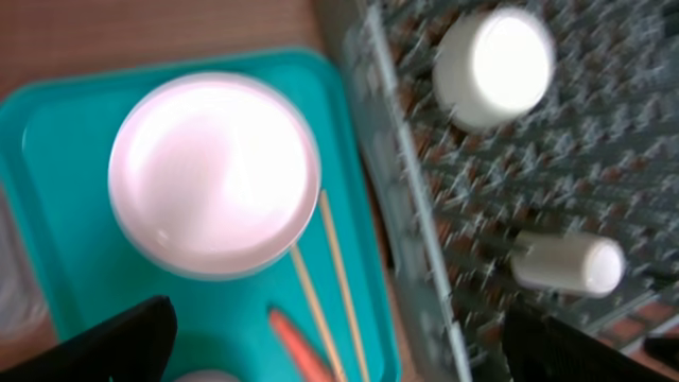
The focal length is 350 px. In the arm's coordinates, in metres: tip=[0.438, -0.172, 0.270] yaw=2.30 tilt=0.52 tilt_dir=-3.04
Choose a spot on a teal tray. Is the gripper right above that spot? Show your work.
Teal tray: pixel (62, 116)
Spot straight below the gripper: (256, 213)
Error right in the image ≈ -0.164 m
Error up in the image ≈ 0.088 m
Image right, in the arm's axes = (cos(yaw), sin(yaw)) = (cos(2.30), sin(2.30)) = (-0.666, 0.746)
Image up, in the arm's axes = (-sin(yaw), cos(yaw)) = (-0.746, -0.666)
Move = error right * image right + error up * image up = -0.164 * (-0.666, 0.746) + 0.088 * (-0.746, -0.666) = (0.044, -0.181) m
New position = tip + move = (0.438, -0.172) + (0.044, -0.181) = (0.482, -0.353) m
Distance to move = sqrt(0.044^2 + (-0.181)^2) = 0.186 m
Lined up (within 0.02 m)? 0.186 >= 0.02, so no
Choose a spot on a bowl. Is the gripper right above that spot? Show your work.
Bowl: pixel (215, 162)
Spot straight below the gripper: (256, 213)
Error right in the image ≈ -0.039 m
Error up in the image ≈ 0.050 m
Image right, in the arm's axes = (cos(yaw), sin(yaw)) = (cos(2.30), sin(2.30)) = (-0.666, 0.746)
Image up, in the arm's axes = (-sin(yaw), cos(yaw)) = (-0.746, -0.666)
Move = error right * image right + error up * image up = -0.039 * (-0.666, 0.746) + 0.050 * (-0.746, -0.666) = (-0.011, -0.062) m
New position = tip + move = (0.438, -0.172) + (-0.011, -0.062) = (0.427, -0.234) m
Distance to move = sqrt((-0.011)^2 + (-0.062)^2) = 0.063 m
Lined up (within 0.02 m)? 0.063 >= 0.02, so no
